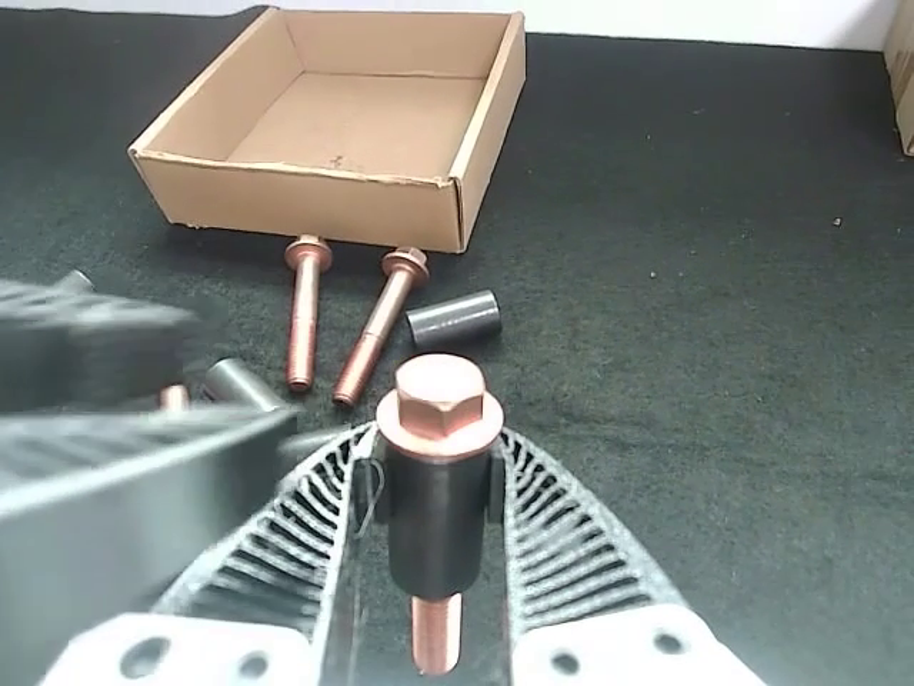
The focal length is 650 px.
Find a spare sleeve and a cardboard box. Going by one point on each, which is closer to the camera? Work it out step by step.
Spare sleeve: at (454, 322), depth ≈ 25.8 cm
Cardboard box: at (307, 193), depth ≈ 28.6 cm
Compare the depths: 25.8 < 28.6
Closer to the camera: spare sleeve
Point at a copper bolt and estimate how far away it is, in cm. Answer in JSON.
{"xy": [439, 405], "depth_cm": 10.9}
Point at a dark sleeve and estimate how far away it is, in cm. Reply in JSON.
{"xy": [432, 522], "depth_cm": 11.9}
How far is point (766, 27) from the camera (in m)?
0.404
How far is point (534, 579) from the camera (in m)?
0.089
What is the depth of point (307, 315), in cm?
27.4
